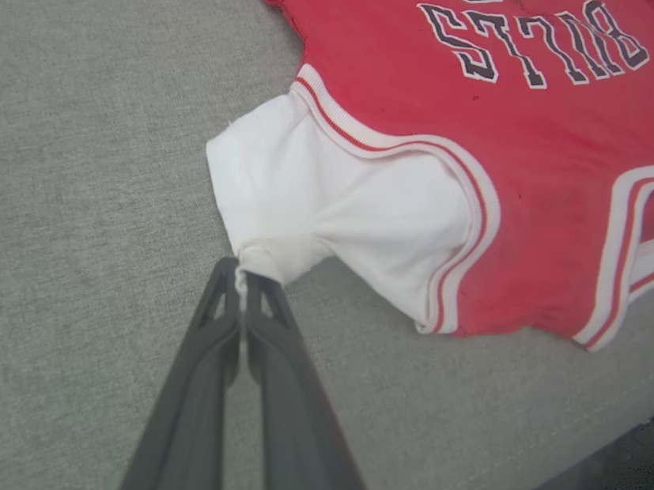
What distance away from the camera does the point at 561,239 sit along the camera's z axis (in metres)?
0.197

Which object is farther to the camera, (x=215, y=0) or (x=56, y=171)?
(x=215, y=0)

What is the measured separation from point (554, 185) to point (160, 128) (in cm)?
18.5

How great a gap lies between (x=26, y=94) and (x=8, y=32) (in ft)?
0.175

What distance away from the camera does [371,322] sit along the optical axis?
0.541 feet

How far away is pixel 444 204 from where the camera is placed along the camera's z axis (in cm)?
14.7

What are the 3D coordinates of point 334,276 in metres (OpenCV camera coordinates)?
(0.003, 0.013, 0.167)

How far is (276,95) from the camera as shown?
0.195 meters

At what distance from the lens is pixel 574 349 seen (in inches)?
7.33

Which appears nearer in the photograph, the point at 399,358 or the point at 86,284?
the point at 86,284

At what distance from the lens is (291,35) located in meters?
0.218

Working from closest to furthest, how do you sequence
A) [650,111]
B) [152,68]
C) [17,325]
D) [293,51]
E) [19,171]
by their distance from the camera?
1. [17,325]
2. [19,171]
3. [152,68]
4. [293,51]
5. [650,111]

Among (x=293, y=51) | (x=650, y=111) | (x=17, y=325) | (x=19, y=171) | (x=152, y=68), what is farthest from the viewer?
(x=650, y=111)

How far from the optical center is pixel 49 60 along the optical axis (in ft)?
0.567

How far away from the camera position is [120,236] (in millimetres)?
146

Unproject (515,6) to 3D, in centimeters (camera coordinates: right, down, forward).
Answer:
(12.7, -16.3, 27.9)

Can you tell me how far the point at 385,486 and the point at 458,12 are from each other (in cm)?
27.1

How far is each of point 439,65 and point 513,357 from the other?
16.0 cm

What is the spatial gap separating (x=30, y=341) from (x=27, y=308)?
0.012 metres

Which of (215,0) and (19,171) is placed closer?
(19,171)

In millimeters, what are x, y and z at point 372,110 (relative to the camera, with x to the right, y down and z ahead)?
(22, -68, 199)

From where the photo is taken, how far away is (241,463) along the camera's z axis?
13.1 cm

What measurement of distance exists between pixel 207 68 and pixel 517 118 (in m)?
0.169
